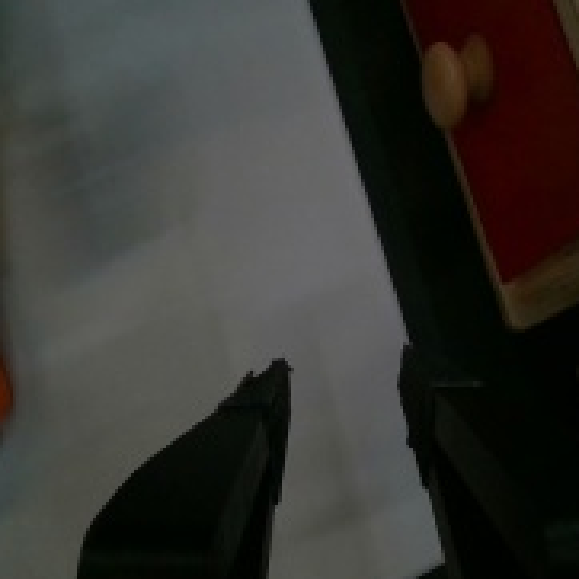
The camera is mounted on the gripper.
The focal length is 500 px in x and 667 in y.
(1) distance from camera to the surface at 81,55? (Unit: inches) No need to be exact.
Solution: Approx. 9 inches.
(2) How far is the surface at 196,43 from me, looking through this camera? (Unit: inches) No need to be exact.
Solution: Approx. 9 inches.
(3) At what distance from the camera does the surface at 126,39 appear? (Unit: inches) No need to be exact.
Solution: Approx. 9 inches.
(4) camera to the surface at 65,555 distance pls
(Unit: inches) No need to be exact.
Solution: Approx. 8 inches.
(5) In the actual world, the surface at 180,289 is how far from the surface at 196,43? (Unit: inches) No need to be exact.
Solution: Approx. 3 inches.
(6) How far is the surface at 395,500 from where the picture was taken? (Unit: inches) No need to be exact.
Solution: Approx. 8 inches.
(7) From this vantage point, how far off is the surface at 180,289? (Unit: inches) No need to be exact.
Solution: Approx. 9 inches.
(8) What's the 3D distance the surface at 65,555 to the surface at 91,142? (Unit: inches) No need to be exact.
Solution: Approx. 5 inches.
